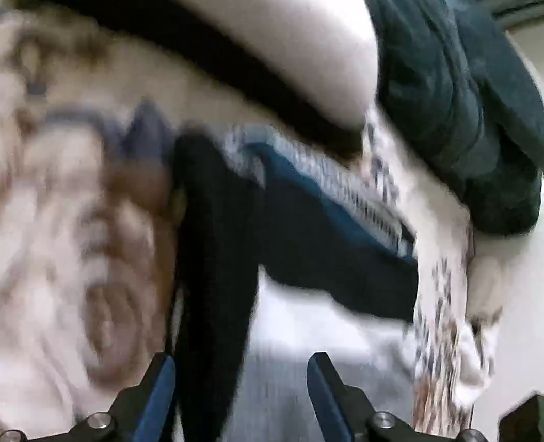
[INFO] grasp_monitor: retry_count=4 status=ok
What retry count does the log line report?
The log line reports a retry count of 4.
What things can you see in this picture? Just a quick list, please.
Rumpled fabrics, dark gripper fingers
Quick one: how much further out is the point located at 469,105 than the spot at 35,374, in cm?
29.2 centimeters
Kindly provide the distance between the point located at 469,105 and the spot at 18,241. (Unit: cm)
52.5 centimeters
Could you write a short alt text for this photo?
A close-up view of rumpled fabrics in brown, black, white and grey, seen from just above a gripper.
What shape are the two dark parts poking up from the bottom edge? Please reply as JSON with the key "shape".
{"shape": "tapered"}
